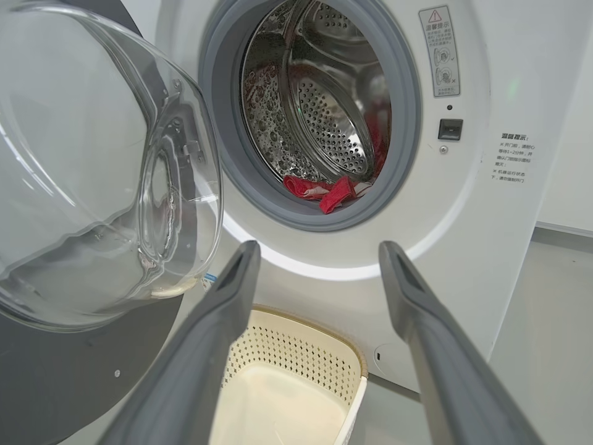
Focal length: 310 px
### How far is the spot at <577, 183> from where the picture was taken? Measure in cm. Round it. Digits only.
73

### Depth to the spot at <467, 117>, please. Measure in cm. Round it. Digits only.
30

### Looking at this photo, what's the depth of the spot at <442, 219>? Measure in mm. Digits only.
352

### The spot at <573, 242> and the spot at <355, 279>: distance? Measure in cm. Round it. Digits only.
84

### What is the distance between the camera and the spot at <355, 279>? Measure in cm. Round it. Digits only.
44

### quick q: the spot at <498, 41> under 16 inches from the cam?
yes

